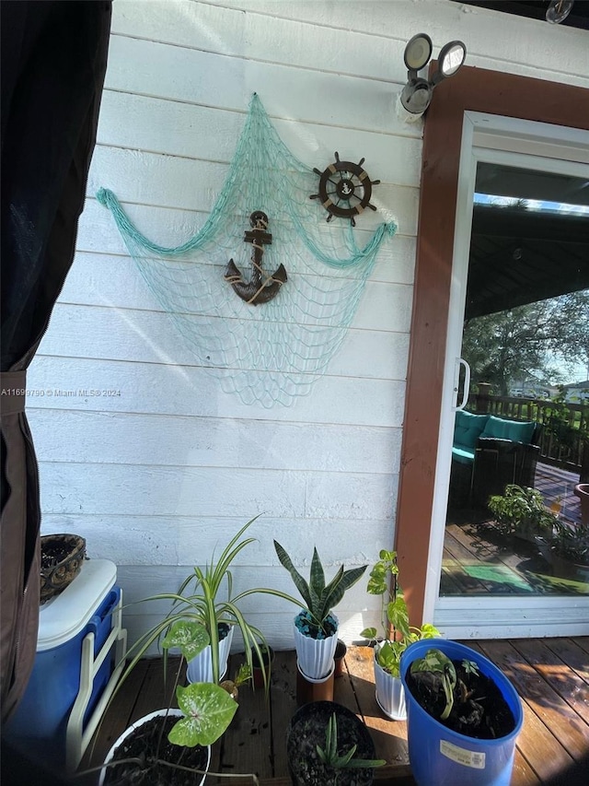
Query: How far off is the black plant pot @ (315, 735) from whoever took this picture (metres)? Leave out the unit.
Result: 0.980
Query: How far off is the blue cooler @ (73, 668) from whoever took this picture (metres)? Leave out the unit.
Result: 1.005
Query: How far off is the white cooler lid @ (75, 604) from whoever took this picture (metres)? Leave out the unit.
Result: 1.036
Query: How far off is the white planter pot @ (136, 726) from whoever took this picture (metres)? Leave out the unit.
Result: 0.955
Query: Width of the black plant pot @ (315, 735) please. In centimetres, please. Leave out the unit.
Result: 22.6
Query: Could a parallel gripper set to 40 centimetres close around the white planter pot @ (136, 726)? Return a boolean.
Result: true
